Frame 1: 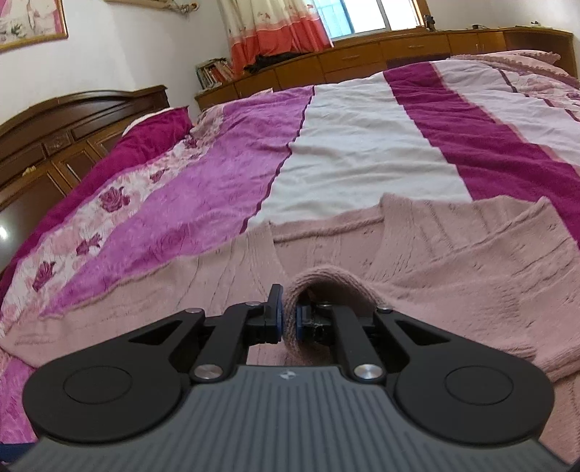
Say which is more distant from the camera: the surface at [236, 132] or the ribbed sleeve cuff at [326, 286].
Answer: the surface at [236, 132]
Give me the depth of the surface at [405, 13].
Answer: approx. 188.2 centimeters
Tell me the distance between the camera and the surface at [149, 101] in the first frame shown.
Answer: approx. 161.4 centimeters
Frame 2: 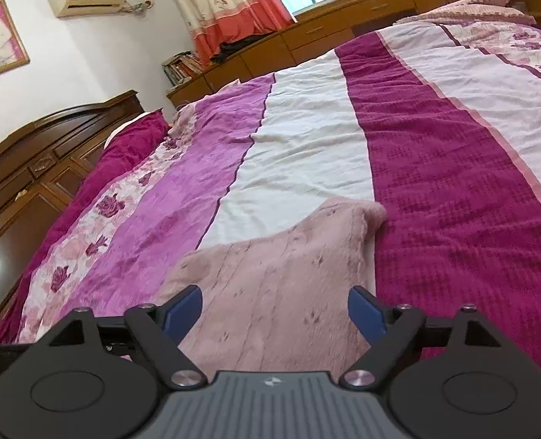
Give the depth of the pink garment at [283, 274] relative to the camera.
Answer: approx. 23.0 centimeters
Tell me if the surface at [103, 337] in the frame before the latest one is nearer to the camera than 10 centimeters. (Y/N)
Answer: N
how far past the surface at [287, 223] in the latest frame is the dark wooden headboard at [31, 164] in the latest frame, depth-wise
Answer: approx. 71.9 centimeters
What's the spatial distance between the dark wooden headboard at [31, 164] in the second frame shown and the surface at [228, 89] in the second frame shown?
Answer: approx. 109.3 centimeters
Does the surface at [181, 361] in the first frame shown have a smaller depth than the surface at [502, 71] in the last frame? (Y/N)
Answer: Y
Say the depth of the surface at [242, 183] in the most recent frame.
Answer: approx. 58.6 centimeters
